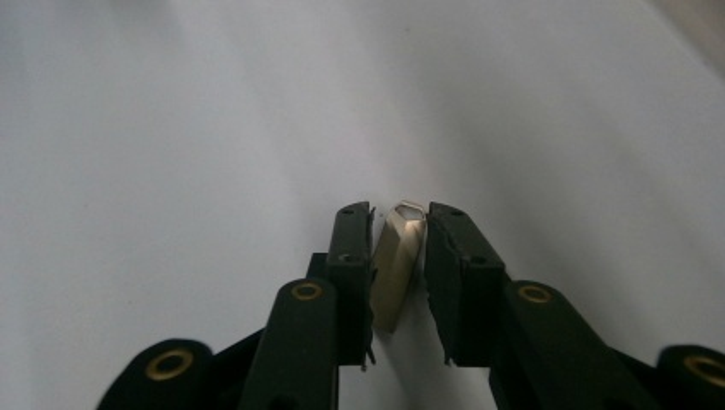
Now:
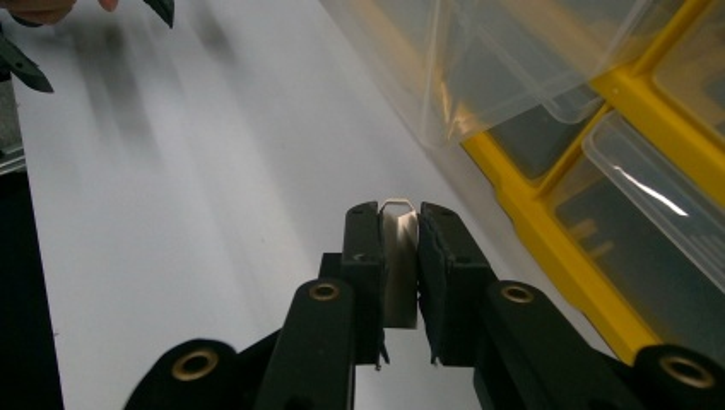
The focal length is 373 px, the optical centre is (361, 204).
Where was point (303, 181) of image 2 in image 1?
[454, 100]
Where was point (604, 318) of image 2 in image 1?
out of view
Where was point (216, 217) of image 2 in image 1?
[282, 161]
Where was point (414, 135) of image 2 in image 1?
[673, 22]
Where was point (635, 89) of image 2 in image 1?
out of view
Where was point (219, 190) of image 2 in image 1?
[286, 107]
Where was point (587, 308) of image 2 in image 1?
out of view
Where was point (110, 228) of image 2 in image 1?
[74, 168]
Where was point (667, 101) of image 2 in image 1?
out of view
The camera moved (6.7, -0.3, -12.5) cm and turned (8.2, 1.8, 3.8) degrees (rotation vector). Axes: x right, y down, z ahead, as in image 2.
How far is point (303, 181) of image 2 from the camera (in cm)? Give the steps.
In image 1: (454, 100)
Lens distortion: small
With the camera's turn undone = (454, 100) rotated by (-8.2, -1.8, -3.8) degrees = (434, 151)
Shift in x = 434 - 303 = 131 px
Pixels from centre = 434 - 361 = 73 px
Depth = (focal length · move right - pixels from centre · move ahead) / shift = (373 · 6.7 - 73 · (-12.5)) / 131 = (2499.1 - (-912.5)) / 131 = 3411.6 / 131 = 26.0 cm
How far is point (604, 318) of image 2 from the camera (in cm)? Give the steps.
In image 1: out of view, so can't triangulate
Estimated depth ≈ 19.0 cm
